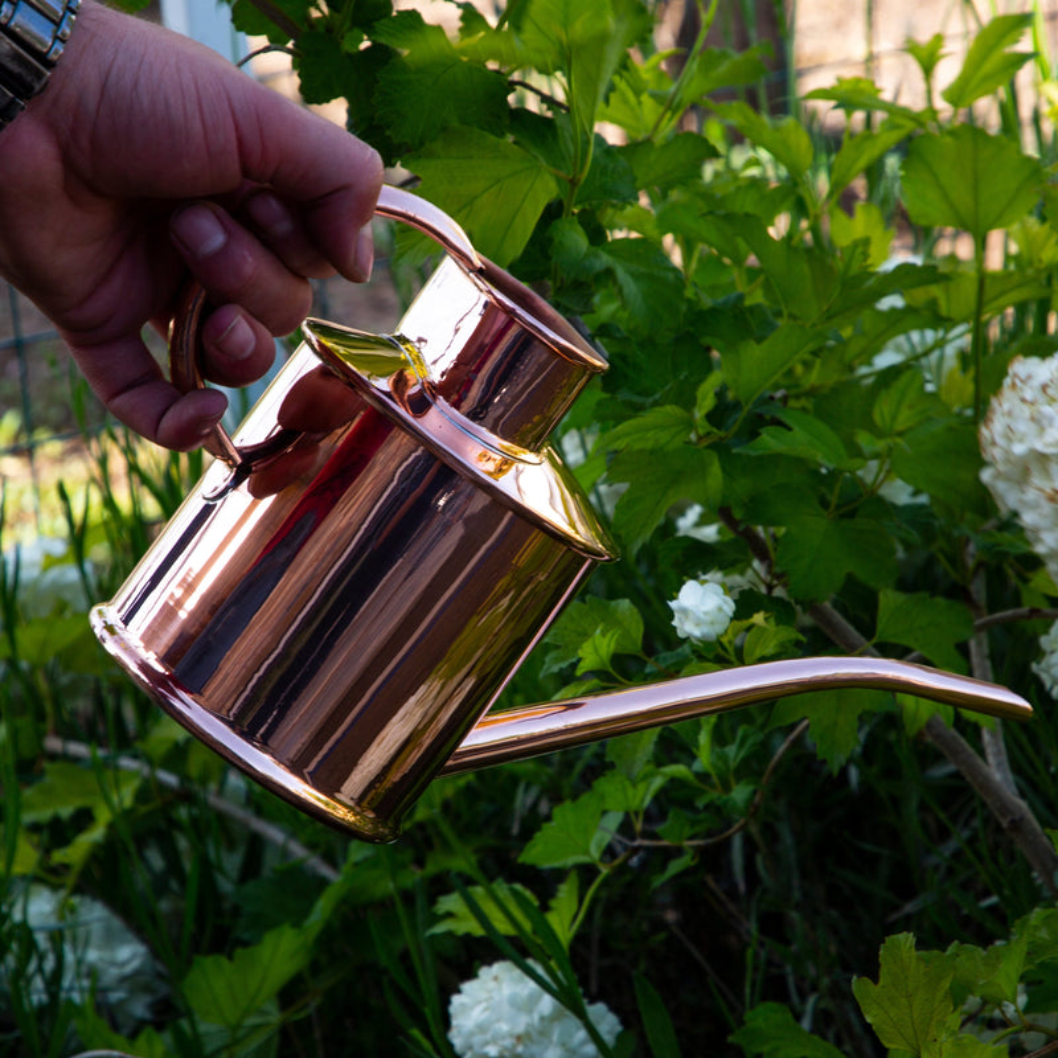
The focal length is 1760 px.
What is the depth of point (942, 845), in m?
0.763
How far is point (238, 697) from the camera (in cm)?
46.2
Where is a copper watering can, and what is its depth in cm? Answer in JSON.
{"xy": [409, 558], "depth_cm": 45.4}
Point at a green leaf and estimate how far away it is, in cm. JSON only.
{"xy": [486, 188], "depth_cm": 54.2}
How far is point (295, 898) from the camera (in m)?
0.753
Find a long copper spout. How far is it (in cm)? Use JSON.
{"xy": [708, 701], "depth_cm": 47.2}
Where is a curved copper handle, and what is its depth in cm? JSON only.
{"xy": [196, 311], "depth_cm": 51.7}
